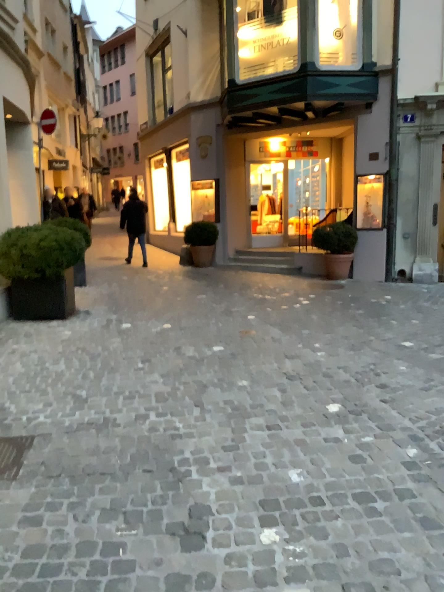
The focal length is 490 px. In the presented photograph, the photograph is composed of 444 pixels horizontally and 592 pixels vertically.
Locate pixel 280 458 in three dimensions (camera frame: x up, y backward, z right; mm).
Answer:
(-890, -2607, 311)

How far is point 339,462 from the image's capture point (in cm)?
255

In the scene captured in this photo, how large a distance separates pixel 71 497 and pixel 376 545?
1334mm

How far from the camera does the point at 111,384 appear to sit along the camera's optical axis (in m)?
3.69

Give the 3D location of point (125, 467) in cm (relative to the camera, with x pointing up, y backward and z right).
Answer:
(-91, -252, -49)

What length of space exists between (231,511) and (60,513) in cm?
74

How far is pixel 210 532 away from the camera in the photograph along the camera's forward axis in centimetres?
202

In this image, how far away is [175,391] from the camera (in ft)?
11.7

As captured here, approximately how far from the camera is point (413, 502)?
7.23 feet

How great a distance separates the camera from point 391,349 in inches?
179

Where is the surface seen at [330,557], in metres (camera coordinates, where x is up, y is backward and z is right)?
(-1.01, -1.87, 0.42)

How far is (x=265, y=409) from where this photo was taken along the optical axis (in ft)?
10.7

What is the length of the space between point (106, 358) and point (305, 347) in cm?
183

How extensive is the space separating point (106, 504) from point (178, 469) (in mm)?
420

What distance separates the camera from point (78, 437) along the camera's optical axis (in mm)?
2852

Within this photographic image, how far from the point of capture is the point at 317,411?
10.5 feet
